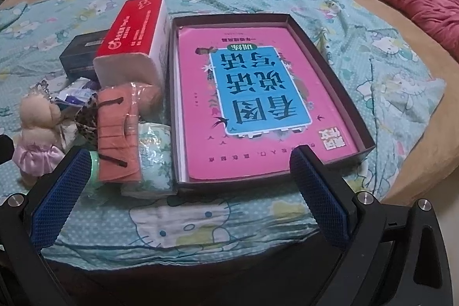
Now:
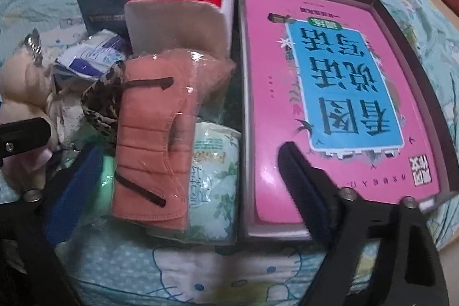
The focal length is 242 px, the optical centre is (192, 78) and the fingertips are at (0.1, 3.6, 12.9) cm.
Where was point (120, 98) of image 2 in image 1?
[97, 114]
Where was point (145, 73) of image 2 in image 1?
[108, 97]
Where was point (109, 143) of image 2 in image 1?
[93, 145]
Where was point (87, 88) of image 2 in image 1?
[77, 111]
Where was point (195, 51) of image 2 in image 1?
[134, 82]
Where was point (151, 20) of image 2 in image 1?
[109, 68]
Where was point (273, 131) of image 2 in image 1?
[197, 126]
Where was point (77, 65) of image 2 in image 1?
[69, 99]
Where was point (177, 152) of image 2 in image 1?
[129, 135]
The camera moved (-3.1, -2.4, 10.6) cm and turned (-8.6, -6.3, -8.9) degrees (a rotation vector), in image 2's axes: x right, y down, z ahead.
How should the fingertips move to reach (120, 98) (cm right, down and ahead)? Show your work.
Same point in image 1: (97, 114)
Lens distortion: too large to triangulate
Estimated depth ≈ 14.3 cm
Right of the camera = (x − centre x) × depth / focal length = (120 − 192) × 14.3 / 242 = -4.3 cm
Down from the camera = (y − centre y) × depth / focal length = (98 − 78) × 14.3 / 242 = 1.2 cm
From the fingertips = (right, down, depth) − fingertips = (-4.3, 1.2, 14.3) − (0.1, 3.6, 12.9) = (-4.4, -2.4, 1.4) cm
Between the fingers? no
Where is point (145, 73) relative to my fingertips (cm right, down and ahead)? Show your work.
Same point in image 1: (108, 97)
Lens distortion: small
Corrected for the turn = (108, 97) rotated by (8.6, 6.3, 8.9) degrees = (137, 50)
Parallax in y = 50 − 73 = -23 px
Pixels from centre = 50 − 78 = -28 px
Depth = (focal length × move down − pixels from centre × move ahead) / parallax = (242 × (-2.4) − (-28) × 10.6) / (-23) = (-580.8 − (-296.8)) / (-23) = -284 / (-23) = 12.3 cm
Right of the camera = (x − centre x) × depth / focal length = (145 − 192) × 12.3 / 242 = -2.4 cm
Down from the camera = (y − centre y) × depth / focal length = (73 − 78) × 12.3 / 242 = -0.3 cm
From the fingertips = (right, down, depth) − fingertips = (-2.4, -0.3, 12.3) − (0.1, 3.6, 12.9) = (-2.5, -3.9, -0.6) cm
Between the fingers? no
